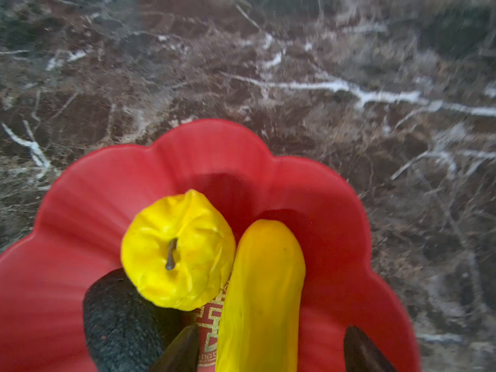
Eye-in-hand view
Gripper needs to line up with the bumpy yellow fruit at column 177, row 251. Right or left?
Left.

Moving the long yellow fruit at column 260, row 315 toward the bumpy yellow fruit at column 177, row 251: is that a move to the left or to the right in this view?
Left.

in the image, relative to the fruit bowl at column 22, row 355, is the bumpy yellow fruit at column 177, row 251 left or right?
Right.

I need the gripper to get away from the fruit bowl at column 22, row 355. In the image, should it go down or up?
Up.

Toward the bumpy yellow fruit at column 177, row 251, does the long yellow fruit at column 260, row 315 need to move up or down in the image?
Up.

